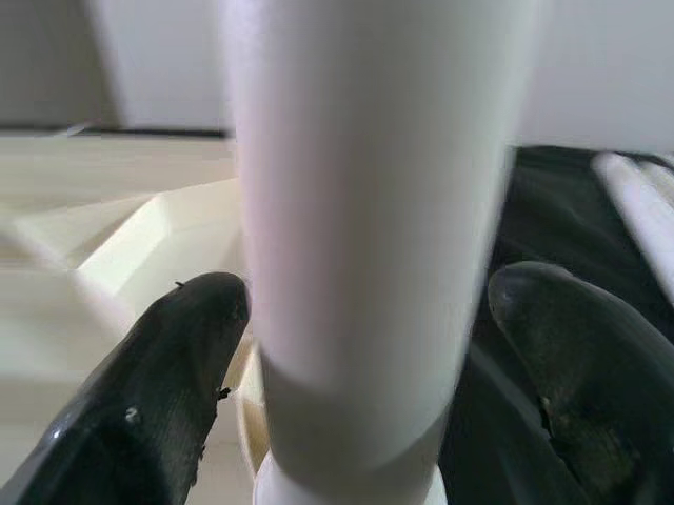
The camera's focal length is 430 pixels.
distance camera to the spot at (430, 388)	2.8 inches
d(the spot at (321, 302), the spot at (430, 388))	1.0 inches
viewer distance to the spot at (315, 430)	2.9 inches
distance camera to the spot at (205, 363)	2.9 inches
